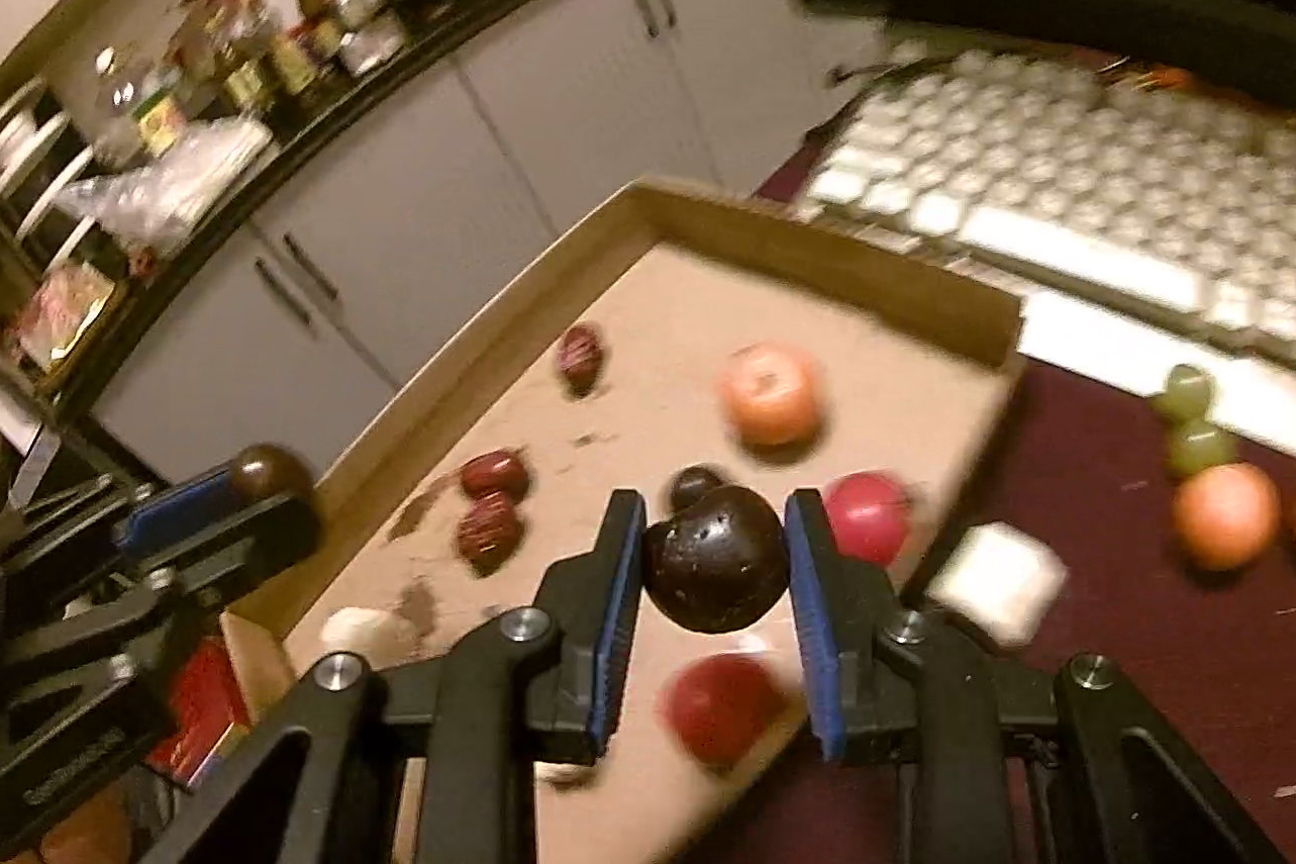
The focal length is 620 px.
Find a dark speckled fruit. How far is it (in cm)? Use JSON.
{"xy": [717, 570], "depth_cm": 10.2}
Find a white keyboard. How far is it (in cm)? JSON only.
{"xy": [1172, 193], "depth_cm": 20.3}
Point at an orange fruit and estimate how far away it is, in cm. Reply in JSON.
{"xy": [1224, 517], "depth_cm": 13.2}
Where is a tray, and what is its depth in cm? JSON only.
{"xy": [816, 256], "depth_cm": 25.2}
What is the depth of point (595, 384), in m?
0.27
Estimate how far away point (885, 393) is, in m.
0.22
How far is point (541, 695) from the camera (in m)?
0.07
